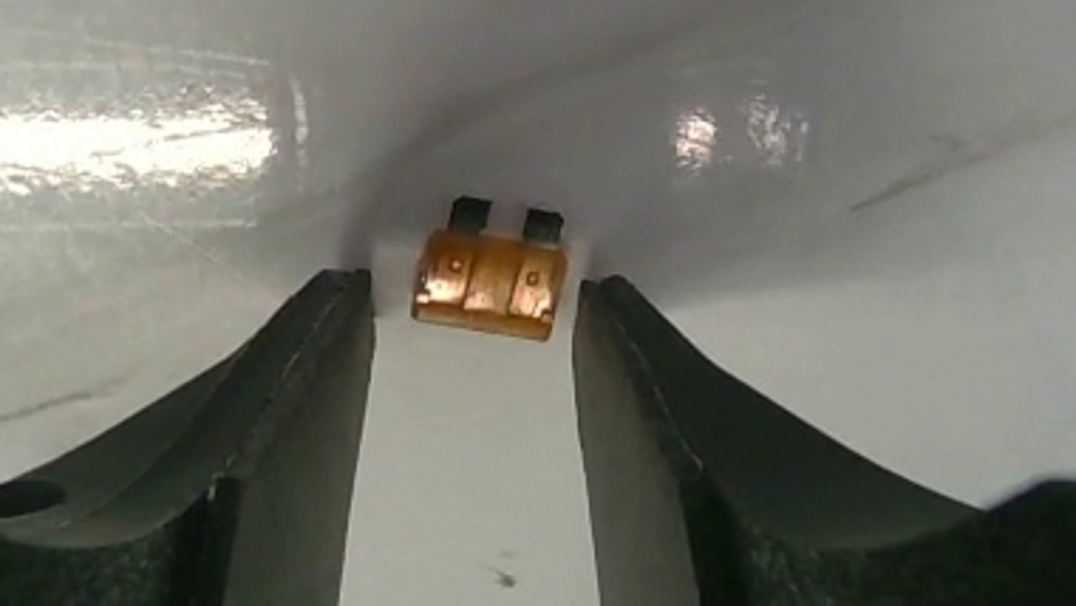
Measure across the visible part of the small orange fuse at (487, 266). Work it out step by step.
Actual span ≈ 1.8 cm
Endpoints: (423, 255), (563, 279)
Apparent span = sqrt((563 - 423)^2 + (279 - 255)^2) = 142 px
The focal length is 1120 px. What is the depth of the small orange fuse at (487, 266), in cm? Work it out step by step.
Depth = focal length * actual span / apparent span = 1120 * 1.8 / 142 = 14.2 cm
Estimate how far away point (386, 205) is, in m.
0.146
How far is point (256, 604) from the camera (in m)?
0.079
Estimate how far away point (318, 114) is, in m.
0.139
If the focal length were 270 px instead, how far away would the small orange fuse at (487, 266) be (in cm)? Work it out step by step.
Depth = focal length * actual span / apparent span = 270 * 1.8 / 142 = 3.4 cm
